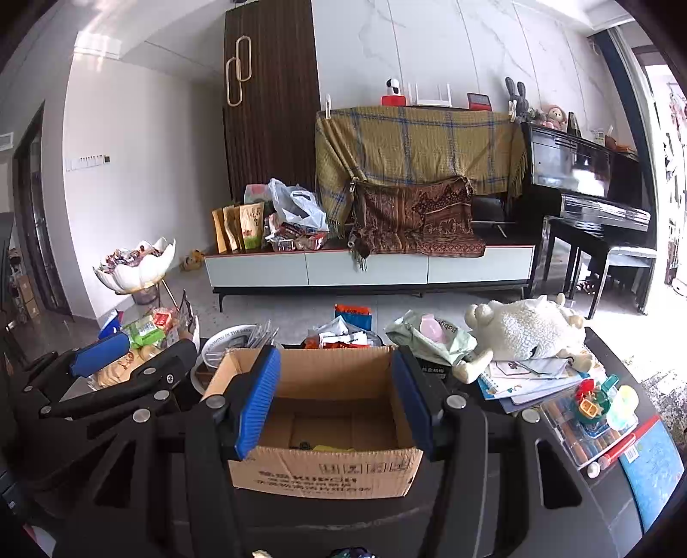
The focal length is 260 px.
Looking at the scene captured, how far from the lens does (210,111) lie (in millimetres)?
2829

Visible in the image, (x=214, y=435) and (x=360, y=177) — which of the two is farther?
(x=360, y=177)

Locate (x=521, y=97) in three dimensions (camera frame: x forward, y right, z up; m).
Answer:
(1.063, 1.194, 1.171)

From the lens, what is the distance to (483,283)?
1297mm

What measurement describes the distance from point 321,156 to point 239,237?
67.3 cm

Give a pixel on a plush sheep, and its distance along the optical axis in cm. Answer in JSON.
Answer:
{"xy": [524, 328], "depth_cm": 37.2}

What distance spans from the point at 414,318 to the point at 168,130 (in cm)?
312.8

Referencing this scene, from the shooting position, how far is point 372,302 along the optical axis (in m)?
1.503

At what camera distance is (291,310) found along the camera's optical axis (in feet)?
5.112

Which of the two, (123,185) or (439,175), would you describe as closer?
(439,175)

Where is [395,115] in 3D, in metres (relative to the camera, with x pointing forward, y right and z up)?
(1.234, 0.327, 0.913)

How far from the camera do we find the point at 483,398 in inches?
14.72

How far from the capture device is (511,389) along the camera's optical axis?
1.137 feet

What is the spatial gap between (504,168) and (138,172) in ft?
9.778

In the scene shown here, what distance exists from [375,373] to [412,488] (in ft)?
0.575

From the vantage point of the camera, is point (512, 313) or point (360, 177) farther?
point (360, 177)

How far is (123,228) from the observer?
1.757 metres

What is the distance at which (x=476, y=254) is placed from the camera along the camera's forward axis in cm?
123.3
